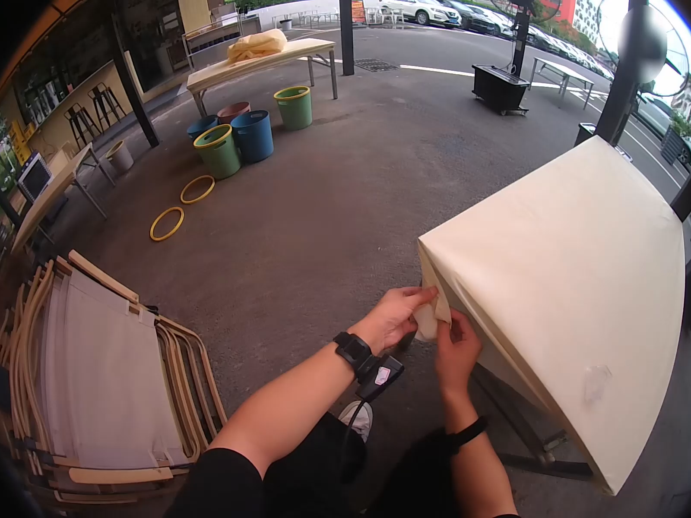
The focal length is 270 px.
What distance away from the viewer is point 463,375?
13.08 inches

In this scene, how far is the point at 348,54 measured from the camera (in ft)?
8.007

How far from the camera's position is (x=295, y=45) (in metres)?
1.652

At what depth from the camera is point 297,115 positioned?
5.535 ft

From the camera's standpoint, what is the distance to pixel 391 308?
369 mm

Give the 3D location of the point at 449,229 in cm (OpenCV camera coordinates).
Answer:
(16.7, -4.9, 40.5)

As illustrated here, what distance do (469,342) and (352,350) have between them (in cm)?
17.7

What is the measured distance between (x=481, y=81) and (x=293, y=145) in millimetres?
1891

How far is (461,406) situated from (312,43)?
251.9 centimetres

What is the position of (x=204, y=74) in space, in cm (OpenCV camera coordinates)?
(-116.4, -149.3, 153.1)

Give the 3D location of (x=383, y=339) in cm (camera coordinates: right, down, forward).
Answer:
(5.2, 11.3, 35.8)

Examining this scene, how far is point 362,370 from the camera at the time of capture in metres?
0.329

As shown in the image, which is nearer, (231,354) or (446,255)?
(446,255)

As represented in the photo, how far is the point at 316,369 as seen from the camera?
305mm

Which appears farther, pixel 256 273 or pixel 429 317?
pixel 256 273

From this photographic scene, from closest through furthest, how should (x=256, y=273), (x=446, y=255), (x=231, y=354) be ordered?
(x=446, y=255) → (x=231, y=354) → (x=256, y=273)

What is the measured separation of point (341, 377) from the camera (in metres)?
0.310

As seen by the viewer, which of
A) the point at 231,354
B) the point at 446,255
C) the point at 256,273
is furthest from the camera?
the point at 256,273

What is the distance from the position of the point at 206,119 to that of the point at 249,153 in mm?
575

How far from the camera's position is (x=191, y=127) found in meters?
1.508

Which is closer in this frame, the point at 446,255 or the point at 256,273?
the point at 446,255

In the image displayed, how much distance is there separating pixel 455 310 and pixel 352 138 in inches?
61.37

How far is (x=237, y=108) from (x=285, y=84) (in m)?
1.385
